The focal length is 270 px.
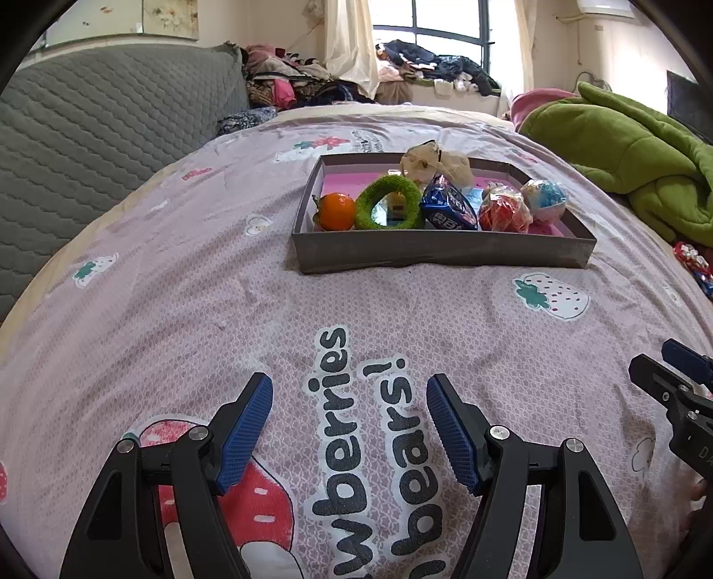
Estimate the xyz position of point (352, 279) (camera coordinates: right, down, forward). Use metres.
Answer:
(0.000, -0.020, 0.208)

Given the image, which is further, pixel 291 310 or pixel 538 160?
pixel 538 160

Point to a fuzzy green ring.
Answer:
[387,203]

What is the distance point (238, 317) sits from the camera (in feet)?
0.58

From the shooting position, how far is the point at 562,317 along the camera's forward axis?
15.6cm

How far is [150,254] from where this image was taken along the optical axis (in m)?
0.24

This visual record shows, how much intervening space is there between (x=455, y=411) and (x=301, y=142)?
1.944 ft

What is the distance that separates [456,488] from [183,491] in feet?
0.33

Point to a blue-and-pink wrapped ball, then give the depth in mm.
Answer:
(544, 198), 221 mm

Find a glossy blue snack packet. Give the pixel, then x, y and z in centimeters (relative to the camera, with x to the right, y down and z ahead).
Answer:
[447, 206], at (7.6, -7.9, 20.1)

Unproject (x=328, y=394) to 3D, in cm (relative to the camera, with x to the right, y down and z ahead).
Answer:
(-1.3, 4.7, 13.9)

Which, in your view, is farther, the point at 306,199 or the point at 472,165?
the point at 472,165

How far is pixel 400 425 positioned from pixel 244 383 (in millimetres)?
87

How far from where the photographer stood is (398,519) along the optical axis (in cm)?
8.5

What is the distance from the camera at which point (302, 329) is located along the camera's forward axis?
6.83 inches

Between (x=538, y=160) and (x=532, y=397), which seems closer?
(x=532, y=397)

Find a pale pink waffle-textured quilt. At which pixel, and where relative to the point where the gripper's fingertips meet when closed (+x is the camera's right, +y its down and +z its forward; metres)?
(186, 311), offset (-0.123, -0.030, 0.048)

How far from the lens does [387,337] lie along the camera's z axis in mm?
164

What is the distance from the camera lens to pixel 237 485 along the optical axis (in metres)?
0.10

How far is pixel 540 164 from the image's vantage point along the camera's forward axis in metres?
0.45

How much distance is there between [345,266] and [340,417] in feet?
0.41

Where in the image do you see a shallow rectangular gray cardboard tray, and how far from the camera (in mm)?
[440,253], 209 mm

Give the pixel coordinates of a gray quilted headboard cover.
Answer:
[89,146]
